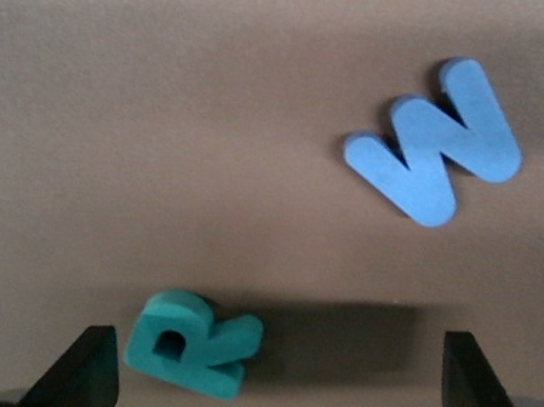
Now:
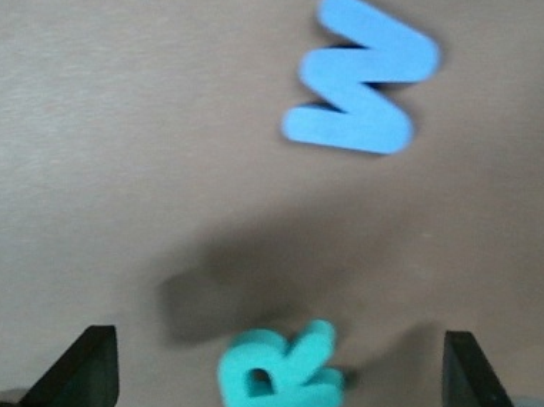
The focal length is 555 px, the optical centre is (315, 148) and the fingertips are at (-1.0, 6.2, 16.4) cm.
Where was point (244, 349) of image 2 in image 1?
[174, 308]
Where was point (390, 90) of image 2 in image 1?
[454, 170]
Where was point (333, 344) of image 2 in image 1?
[258, 346]
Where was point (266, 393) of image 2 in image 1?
[170, 356]
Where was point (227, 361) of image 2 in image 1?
[151, 310]
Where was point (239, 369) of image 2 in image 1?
[159, 323]
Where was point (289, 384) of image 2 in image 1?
[196, 360]
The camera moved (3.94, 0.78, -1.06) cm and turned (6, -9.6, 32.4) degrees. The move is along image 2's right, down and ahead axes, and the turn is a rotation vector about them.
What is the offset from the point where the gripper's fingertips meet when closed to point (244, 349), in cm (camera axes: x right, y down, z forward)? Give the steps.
In image 1: (174, 308)
Lens distortion: small
With the camera's turn undone = (174, 308) rotated by (-6, 9.6, -32.4) degrees = (387, 395)
Shift in x = 387 − 244 = 143 px
Pixels from centre = 387 − 315 = 72 px
Depth = (focal length × move right − pixels from centre × move ahead) ÷ shift = (555 × 3.94 − 72 × (-1.06)) ÷ 143 = (2186.7 − (-76.32)) ÷ 143 = 2263.02 ÷ 143 = 15.8 cm
Right of the camera = (x − centre x) × depth ÷ focal length = (244 − 315) × 15.8 ÷ 555 = -2.0 cm
Down from the camera = (y − centre y) × depth ÷ focal length = (349 − 148) × 15.8 ÷ 555 = 5.7 cm
Offset = (right, down, depth) − fingertips = (-2.0, 5.7, 15.8) − (-1.0, 6.2, 16.4) = (-1.0, -0.5, -0.6) cm
Is that point where the fingertips would close? yes
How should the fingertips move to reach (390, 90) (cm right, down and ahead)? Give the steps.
In image 1: (454, 170)
Lens distortion: small
With the camera's turn undone = (454, 170) rotated by (-6, 9.6, -32.4) degrees = (559, 119)
Shift in x = 559 − 390 = 169 px
Pixels from centre = 559 − 315 = 244 px
Depth = (focal length × move right − pixels from centre × move ahead) ÷ shift = (555 × 3.94 − 244 × (-1.06)) ÷ 169 = (2186.7 − (-258.64)) ÷ 169 = 2445.34 ÷ 169 = 14.5 cm
Right of the camera = (x − centre x) × depth ÷ focal length = (390 − 315) × 14.5 ÷ 555 = 2.0 cm
Down from the camera = (y − centre y) × depth ÷ focal length = (90 − 148) × 14.5 ÷ 555 = -1.5 cm
Offset = (right, down, depth) − fingertips = (2.0, -1.5, 14.5) − (-1.0, 6.2, 16.4) = (3.0, -7.7, -1.9) cm
Is that point where the fingertips would close? no
